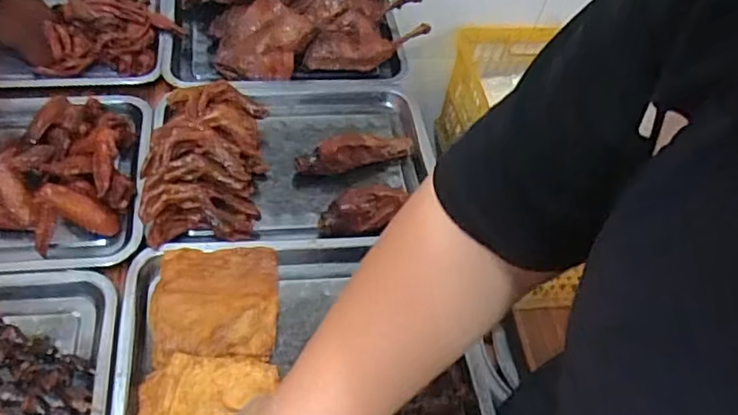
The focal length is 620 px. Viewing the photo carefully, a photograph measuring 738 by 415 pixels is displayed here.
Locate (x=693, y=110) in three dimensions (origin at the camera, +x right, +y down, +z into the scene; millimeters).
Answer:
(123, -39, 258)

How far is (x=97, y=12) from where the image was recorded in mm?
785

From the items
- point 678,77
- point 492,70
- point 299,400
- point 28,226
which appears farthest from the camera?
point 492,70

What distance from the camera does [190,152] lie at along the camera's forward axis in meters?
0.686

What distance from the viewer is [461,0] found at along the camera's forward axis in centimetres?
105.7

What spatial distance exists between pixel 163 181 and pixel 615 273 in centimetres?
50.0

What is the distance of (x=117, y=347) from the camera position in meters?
0.589

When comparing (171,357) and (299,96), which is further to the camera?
(299,96)

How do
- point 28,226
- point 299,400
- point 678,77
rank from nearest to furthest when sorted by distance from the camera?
point 678,77
point 299,400
point 28,226

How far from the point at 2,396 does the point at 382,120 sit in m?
0.553

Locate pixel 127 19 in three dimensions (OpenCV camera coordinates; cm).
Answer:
(-33.5, -26.1, 80.9)

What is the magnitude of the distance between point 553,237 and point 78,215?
0.507 metres

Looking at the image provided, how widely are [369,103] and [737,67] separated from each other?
653 millimetres

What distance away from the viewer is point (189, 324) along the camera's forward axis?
61.3cm

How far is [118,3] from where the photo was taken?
2.658 feet

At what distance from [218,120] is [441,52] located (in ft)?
1.852

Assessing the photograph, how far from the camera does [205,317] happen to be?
0.620 meters

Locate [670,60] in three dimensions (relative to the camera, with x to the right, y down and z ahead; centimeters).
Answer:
(11.9, -5.9, 26.4)

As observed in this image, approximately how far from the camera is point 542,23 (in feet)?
3.881

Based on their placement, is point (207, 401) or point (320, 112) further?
point (320, 112)

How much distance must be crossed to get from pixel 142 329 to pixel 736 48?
552 mm

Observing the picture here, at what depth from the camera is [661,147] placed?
0.281 metres
